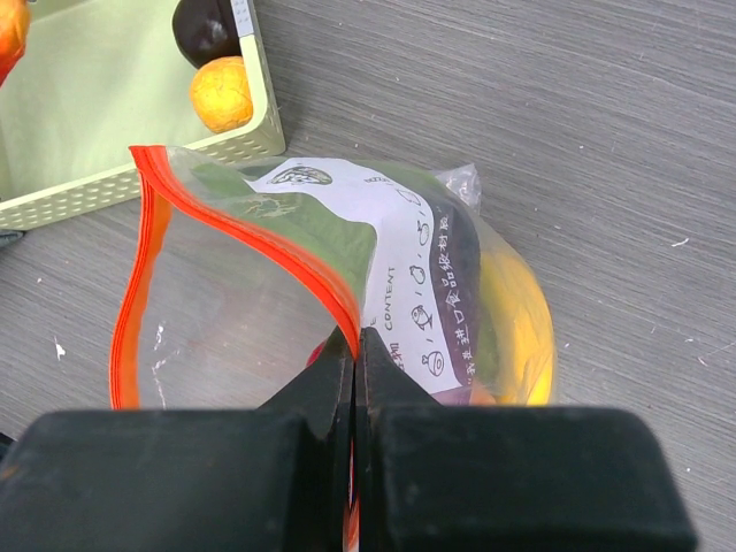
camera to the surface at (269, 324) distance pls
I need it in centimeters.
About 39 centimeters.
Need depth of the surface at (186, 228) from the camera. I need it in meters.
About 0.40 meters.
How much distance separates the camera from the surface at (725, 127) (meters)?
About 0.33 meters.
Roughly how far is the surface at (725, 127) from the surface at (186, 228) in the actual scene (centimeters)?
About 43 centimeters.
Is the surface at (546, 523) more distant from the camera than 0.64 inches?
Yes.
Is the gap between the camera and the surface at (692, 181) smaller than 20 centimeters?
No.
